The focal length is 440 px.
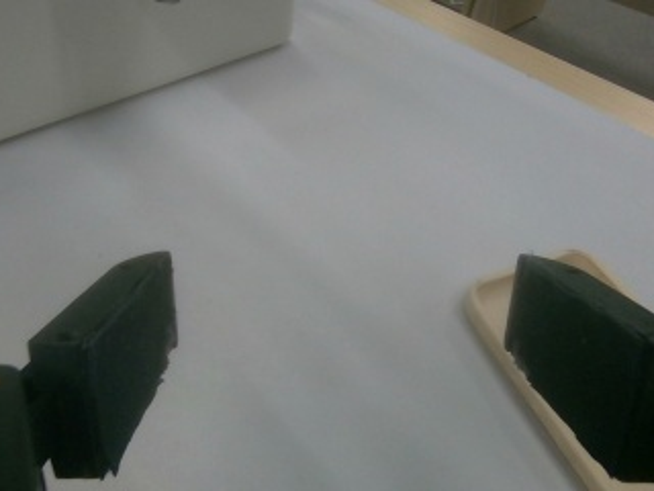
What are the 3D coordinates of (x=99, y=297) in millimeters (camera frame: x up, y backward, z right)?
(-9, -76, -40)

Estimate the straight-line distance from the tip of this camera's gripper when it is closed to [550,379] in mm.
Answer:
51

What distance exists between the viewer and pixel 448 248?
0.811ft

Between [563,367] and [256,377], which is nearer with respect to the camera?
[563,367]

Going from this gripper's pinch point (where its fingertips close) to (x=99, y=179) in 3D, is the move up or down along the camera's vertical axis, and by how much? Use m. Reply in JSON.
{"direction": "up", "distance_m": 0.049}

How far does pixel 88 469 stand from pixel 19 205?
231 mm

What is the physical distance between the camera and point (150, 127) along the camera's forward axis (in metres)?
0.291

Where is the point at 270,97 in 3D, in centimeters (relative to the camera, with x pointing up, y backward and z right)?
(10.8, -32.2, -4.1)

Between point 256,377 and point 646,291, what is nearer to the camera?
point 256,377

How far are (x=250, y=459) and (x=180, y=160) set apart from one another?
0.598 feet

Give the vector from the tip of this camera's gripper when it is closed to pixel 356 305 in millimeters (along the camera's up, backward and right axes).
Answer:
(-21, -108, 12)

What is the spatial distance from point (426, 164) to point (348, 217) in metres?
0.071

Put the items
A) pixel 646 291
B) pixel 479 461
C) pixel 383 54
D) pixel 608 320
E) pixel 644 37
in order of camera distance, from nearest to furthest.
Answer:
pixel 608 320 → pixel 479 461 → pixel 646 291 → pixel 383 54 → pixel 644 37

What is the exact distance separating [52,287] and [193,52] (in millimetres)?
194

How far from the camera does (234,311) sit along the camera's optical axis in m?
0.213

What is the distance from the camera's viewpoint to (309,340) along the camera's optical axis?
20.7 centimetres

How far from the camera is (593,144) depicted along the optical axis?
0.314 meters

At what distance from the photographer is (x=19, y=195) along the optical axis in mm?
247

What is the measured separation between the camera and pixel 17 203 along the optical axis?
24.2cm

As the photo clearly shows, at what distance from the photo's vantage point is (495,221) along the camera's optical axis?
0.262 m

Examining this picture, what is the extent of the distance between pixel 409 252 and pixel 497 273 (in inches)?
1.79

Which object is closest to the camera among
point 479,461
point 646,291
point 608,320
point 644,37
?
point 608,320

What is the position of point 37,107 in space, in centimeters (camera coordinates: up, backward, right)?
(8.8, -26.9, -18.3)

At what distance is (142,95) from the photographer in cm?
31.2

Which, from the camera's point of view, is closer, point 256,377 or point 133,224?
point 256,377

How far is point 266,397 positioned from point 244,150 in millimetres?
161

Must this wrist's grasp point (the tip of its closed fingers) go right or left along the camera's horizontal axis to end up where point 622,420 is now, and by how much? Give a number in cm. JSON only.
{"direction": "right", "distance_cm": 4.3}
